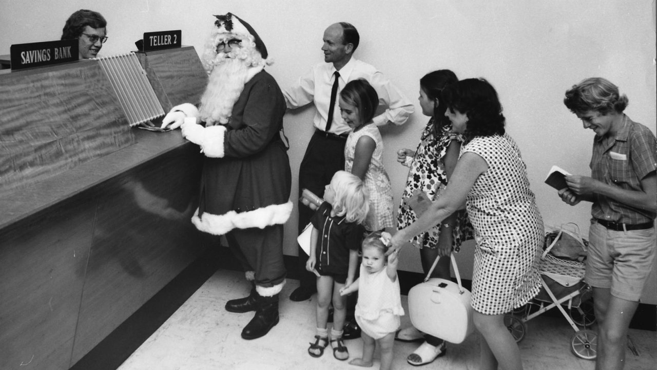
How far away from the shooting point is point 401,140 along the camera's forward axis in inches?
168

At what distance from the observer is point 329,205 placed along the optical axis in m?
3.37

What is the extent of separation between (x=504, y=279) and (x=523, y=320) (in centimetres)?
105

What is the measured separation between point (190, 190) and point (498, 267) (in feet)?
7.17

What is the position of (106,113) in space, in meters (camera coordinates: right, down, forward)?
(-1.26, -0.41, 3.27)

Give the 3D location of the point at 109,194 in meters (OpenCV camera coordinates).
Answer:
(-1.15, 0.05, 3.03)

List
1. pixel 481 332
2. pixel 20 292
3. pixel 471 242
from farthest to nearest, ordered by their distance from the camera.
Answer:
pixel 471 242 → pixel 481 332 → pixel 20 292

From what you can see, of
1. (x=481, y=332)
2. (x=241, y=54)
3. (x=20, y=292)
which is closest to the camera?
(x=20, y=292)

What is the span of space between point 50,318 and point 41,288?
0.63 ft

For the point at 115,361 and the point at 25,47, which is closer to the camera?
the point at 25,47

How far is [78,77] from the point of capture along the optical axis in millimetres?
3156

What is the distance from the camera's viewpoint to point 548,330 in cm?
400

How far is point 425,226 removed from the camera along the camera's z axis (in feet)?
9.38

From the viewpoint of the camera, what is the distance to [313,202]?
3.49m

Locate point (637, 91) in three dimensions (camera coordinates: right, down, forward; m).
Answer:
(2.02, -0.61, 3.76)

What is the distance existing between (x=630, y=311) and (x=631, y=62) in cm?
175

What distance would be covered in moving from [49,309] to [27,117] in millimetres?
920

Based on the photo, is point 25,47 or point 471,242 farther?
point 471,242

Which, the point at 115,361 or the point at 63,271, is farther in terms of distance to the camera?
the point at 115,361

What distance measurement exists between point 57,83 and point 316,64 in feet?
5.83

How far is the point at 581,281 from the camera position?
11.6ft

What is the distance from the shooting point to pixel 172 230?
12.8 feet

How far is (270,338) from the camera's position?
3.82m
